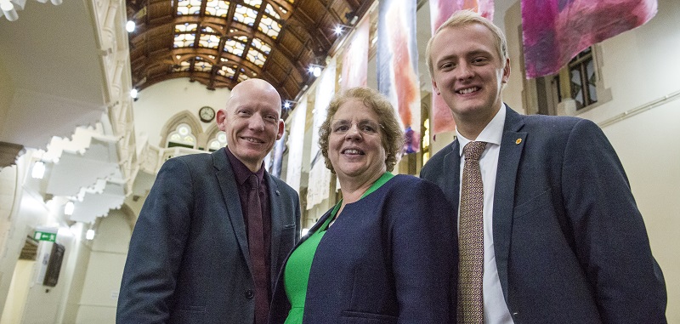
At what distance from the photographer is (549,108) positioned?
662 cm

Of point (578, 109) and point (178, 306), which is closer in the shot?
point (178, 306)

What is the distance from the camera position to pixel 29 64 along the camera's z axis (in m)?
5.93

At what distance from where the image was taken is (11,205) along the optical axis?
25.7ft

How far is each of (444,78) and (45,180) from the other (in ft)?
33.9

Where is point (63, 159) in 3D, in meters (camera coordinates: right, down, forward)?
(-5.50, -0.05, 9.01)

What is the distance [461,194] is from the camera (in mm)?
1691

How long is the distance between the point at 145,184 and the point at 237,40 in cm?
748

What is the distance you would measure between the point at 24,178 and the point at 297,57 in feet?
34.5

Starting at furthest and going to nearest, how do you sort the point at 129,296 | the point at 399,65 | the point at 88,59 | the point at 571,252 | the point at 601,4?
the point at 399,65 → the point at 88,59 → the point at 601,4 → the point at 129,296 → the point at 571,252

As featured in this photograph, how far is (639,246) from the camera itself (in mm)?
1253

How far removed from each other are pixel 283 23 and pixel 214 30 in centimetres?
376

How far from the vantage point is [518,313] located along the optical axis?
1352 millimetres

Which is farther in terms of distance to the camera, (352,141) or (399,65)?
(399,65)

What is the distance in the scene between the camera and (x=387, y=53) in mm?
7750

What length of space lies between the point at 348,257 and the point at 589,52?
601cm

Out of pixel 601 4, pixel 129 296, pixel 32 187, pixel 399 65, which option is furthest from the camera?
pixel 32 187

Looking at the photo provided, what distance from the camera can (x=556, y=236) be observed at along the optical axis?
135 cm

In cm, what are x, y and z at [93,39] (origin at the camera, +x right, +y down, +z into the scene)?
(-295, -146, 541)

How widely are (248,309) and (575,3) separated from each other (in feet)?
12.6

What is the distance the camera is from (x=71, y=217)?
1277 centimetres

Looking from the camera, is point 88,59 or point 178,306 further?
point 88,59

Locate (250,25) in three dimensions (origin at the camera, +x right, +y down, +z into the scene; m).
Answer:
(-3.49, -5.33, 17.64)
